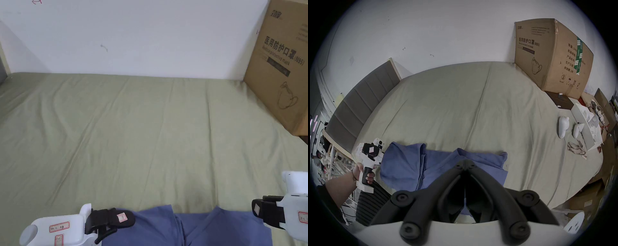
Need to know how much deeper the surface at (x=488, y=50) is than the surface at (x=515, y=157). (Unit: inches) 19.8
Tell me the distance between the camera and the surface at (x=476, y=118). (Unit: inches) 13.6
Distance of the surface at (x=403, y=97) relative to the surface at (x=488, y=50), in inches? 36.6
